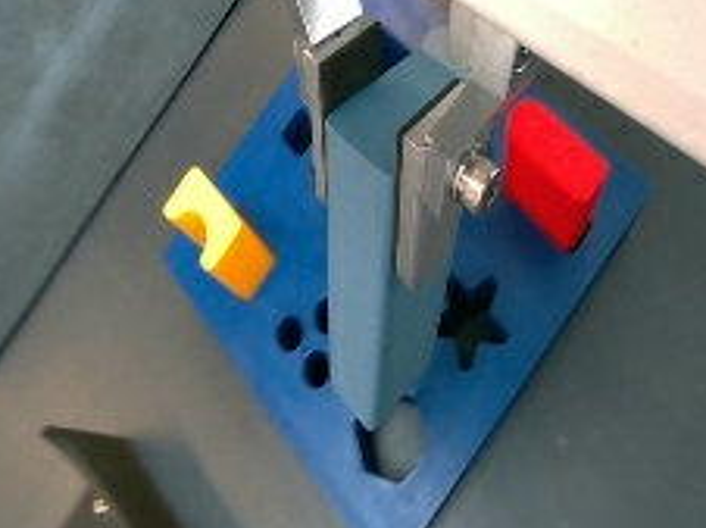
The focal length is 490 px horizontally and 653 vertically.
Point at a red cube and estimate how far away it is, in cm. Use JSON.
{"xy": [554, 173], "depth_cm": 24.1}
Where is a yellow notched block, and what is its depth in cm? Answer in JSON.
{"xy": [232, 251], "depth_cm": 28.6}
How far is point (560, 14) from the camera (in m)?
0.070
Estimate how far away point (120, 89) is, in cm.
42.5
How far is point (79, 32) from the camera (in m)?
0.407
